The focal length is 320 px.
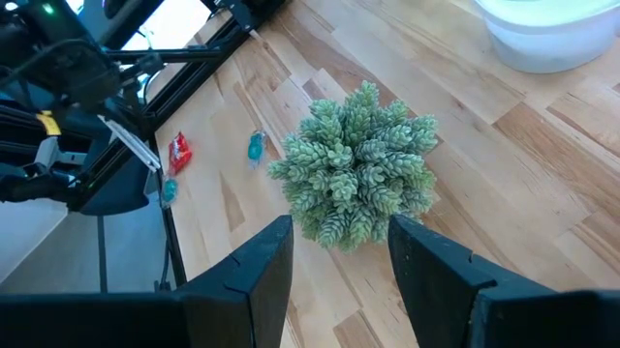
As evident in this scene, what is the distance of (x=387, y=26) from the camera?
45.2cm

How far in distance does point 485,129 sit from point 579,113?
79 mm

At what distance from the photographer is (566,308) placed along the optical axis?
0.040m

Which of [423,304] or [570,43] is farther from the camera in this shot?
[570,43]

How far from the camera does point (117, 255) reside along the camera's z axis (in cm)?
213.6

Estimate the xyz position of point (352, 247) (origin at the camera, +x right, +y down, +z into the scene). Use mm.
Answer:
(31, 62, 264)

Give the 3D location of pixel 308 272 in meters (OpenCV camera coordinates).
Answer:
(-0.008, 0.117, 0.376)

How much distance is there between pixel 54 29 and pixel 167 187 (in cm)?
28.8

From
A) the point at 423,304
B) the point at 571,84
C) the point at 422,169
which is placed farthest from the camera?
the point at 571,84

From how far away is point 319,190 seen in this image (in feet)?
0.862

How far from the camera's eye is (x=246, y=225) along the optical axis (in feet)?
1.487

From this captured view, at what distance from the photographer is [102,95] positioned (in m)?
0.426

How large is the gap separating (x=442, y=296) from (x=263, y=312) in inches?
1.57

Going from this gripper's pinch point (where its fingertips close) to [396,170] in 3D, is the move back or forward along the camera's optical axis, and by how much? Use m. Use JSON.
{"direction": "forward", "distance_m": 0.137}

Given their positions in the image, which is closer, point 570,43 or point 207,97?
point 570,43

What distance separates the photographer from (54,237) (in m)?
2.753

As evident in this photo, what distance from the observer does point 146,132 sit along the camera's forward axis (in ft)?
2.203

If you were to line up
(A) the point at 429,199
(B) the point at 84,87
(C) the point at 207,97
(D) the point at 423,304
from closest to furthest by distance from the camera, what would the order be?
1. (D) the point at 423,304
2. (A) the point at 429,199
3. (B) the point at 84,87
4. (C) the point at 207,97

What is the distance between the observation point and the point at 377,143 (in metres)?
0.247

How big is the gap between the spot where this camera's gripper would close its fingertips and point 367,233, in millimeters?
152

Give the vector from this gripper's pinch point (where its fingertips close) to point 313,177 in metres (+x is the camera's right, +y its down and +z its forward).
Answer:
(-0.012, -0.016, 0.150)

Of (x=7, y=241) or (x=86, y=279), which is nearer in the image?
(x=86, y=279)

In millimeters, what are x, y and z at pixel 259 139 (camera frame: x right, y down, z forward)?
(-89, -55, 498)

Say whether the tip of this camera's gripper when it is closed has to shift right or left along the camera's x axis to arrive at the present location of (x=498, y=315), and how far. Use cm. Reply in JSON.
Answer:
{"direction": "right", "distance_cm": 2.0}

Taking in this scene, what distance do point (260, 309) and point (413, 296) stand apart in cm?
4.5

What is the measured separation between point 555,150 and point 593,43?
97mm

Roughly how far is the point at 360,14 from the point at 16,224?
3.414m
